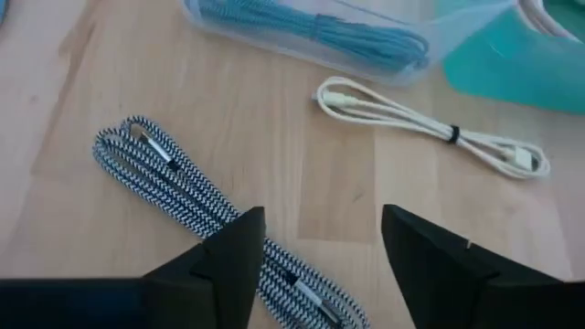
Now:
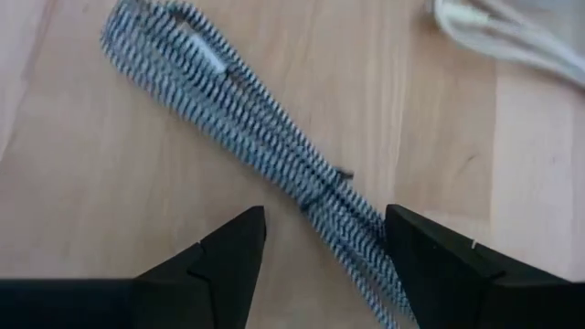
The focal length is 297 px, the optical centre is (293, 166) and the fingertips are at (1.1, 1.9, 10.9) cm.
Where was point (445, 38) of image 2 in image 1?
[329, 116]
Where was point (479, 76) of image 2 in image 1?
[359, 138]
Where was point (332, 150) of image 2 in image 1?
[250, 200]
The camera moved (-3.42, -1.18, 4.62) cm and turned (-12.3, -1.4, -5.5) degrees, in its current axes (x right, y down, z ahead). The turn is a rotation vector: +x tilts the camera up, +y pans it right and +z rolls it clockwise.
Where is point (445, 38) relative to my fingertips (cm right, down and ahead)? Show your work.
In image 1: (329, 116)
Lens distortion: small
With the camera's turn undone = (329, 116) rotated by (12.3, 1.4, 5.5) degrees = (347, 51)
Parallax in x = 347 - 445 = -98 px
Pixels from centre = 347 - 293 = 54 px
Depth = (focal length * move right - pixels from centre * move ahead) / parallax = (297 * (-3.42) - 54 * 4.62) / (-98) = (-1015.74 - 249.48) / (-98) = -1265.22 / (-98) = 12.9 cm
Right of the camera = (x - centre x) * depth / focal length = (445 - 293) * 12.9 / 297 = 6.6 cm
Down from the camera = (y - centre y) * depth / focal length = (38 - 166) * 12.9 / 297 = -5.6 cm
From the fingertips = (right, down, depth) - fingertips = (6.6, -5.6, 12.9) - (1.1, 1.9, 10.9) = (5.5, -7.5, 2.0) cm
Between the fingers? no
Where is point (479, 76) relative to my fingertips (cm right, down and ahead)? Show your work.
In image 1: (359, 138)
Lens distortion: small
With the camera's turn undone = (359, 138) rotated by (12.3, 1.4, 5.5) degrees = (375, 78)
Parallax in x = 375 - 479 = -104 px
Pixels from centre = 375 - 293 = 82 px
Depth = (focal length * move right - pixels from centre * move ahead) / parallax = (297 * (-3.42) - 82 * 4.62) / (-104) = (-1015.74 - 378.84) / (-104) = -1394.58 / (-104) = 13.4 cm
Right of the camera ≈ 8.5 cm
Down from the camera ≈ -4.2 cm
From the fingertips = (right, down, depth) - fingertips = (8.5, -4.2, 13.4) - (1.1, 1.9, 10.9) = (7.4, -6.1, 2.5) cm
Between the fingers? no
